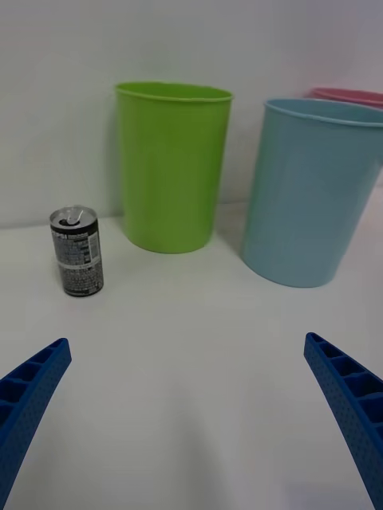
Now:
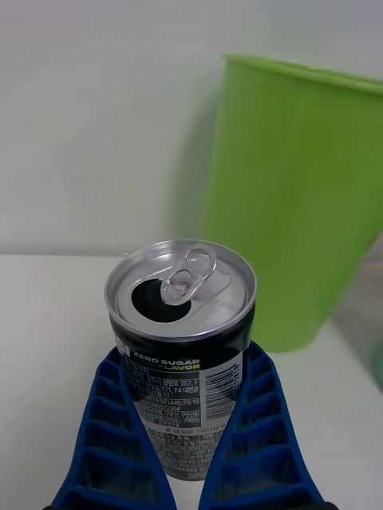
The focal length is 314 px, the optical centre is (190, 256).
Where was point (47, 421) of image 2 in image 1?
[53, 295]
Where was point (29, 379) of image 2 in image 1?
[37, 281]
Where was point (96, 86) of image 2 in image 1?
[44, 106]
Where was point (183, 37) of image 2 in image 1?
[92, 71]
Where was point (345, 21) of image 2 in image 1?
[187, 50]
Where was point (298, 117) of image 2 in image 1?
[153, 111]
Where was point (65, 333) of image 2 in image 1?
[52, 260]
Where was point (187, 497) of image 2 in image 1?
[133, 308]
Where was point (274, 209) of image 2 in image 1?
[156, 161]
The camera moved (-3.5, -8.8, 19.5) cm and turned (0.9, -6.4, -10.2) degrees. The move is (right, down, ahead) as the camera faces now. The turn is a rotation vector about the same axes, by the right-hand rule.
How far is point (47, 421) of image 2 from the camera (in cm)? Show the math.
Match in image 1: (53, 295)
Lens distortion: small
Without the rotation = (53, 295) rotated by (-0.9, 6.4, 10.2) degrees = (88, 277)
Shift in y = 277 - 421 = -144 px
Pixels from centre = 277 - 256 = 21 px
Depth = (focal length * move down - pixels from centre * move ahead) / shift = (314 * (-8.8) - 21 * 19.5) / (-144) = (-2763.2 - 409.5) / (-144) = -3172.7 / (-144) = 22.0 cm
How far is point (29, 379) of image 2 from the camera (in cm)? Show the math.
Match in image 1: (37, 281)
Lens distortion: small
Without the rotation = (37, 281) rotated by (-0.9, 6.4, 10.2) degrees = (76, 261)
Shift in y = 261 - 379 = -118 px
Pixels from centre = 261 - 256 = 5 px
Depth = (focal length * move down - pixels from centre * move ahead) / shift = (314 * (-8.8) - 5 * 19.5) / (-118) = (-2763.2 - 97.5) / (-118) = -2860.7 / (-118) = 24.2 cm
